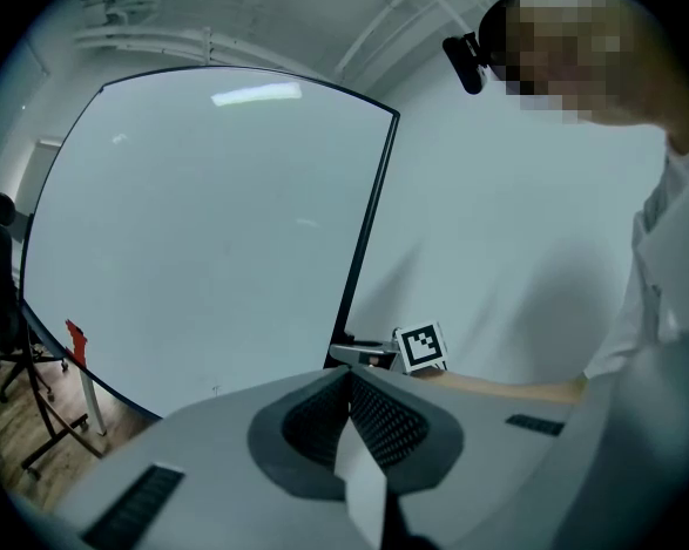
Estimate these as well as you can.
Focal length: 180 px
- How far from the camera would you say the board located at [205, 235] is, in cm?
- Approx. 26.5 centimeters.
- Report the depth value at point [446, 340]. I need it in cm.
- Approx. 46.9 centimeters.
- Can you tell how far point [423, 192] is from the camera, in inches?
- Approx. 27.6 inches.
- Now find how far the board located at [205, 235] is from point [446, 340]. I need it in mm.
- Approx. 646 millimeters.
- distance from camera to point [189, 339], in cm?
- Approx. 25.7 centimeters.
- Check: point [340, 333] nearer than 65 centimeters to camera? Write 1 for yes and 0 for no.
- 1
